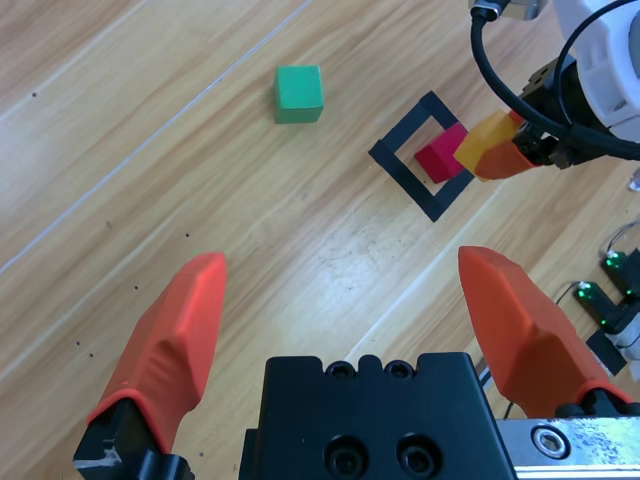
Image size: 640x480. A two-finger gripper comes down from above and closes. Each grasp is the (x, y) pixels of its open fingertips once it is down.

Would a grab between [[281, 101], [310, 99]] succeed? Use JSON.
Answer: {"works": false, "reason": "too_narrow"}

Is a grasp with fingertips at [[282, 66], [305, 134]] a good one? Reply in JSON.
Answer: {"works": true}

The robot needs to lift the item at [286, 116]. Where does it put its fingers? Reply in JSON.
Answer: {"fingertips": [[263, 101], [327, 99]]}

